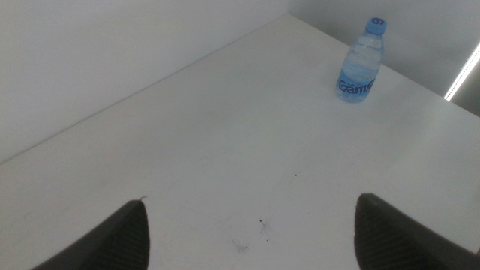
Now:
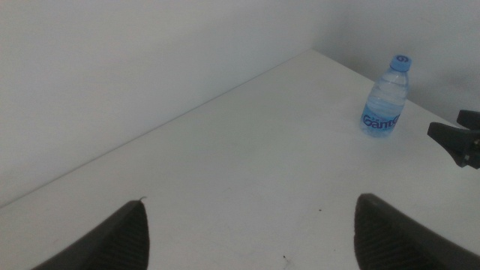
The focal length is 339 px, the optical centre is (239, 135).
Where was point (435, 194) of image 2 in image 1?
[406, 156]
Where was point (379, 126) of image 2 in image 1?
[355, 91]
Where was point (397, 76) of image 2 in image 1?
[373, 40]
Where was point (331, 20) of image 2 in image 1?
out of view
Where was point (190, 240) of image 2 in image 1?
[167, 209]
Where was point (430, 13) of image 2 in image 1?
out of view
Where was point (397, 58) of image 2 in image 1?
[373, 20]
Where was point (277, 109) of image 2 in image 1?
[253, 76]
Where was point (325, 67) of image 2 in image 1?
[301, 32]
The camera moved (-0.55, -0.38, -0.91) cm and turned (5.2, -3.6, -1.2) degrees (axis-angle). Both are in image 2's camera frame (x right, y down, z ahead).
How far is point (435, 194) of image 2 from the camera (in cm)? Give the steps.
Same point in image 1: (406, 156)
Lens distortion: small
Corrected for the turn = (406, 156) rotated by (-5.2, 3.6, 1.2) degrees = (434, 192)
Parallax in y = 192 - 194 = -2 px, too small to triangulate
Depth ~ 58.0 cm
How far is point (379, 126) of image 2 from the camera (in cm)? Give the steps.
Same point in image 1: (355, 91)
Lens distortion: small
Corrected for the turn = (355, 91) rotated by (-5.2, 3.6, 1.2) degrees = (379, 124)
Parallax in y = 124 - 126 = -2 px, too small to triangulate
Depth ~ 63.8 cm
